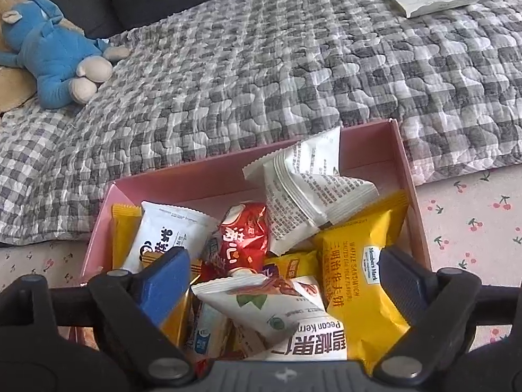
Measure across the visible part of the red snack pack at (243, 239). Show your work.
Physical size ~ 3.2 cm
Edge pixels: (217, 238), (268, 240)
Size in pixels = sqrt((268 - 217)**2 + (240 - 238)**2) = 51 px
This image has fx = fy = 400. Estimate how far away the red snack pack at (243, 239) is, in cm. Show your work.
Distance = focal length * physical size / size in pixels = 400 * 3.2 / 51 = 25.1 cm
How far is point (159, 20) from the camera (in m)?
0.747
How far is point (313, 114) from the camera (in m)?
0.333
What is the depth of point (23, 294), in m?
0.076
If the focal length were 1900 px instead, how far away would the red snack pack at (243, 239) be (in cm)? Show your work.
Distance = focal length * physical size / size in pixels = 1900 * 3.2 / 51 = 119.2 cm
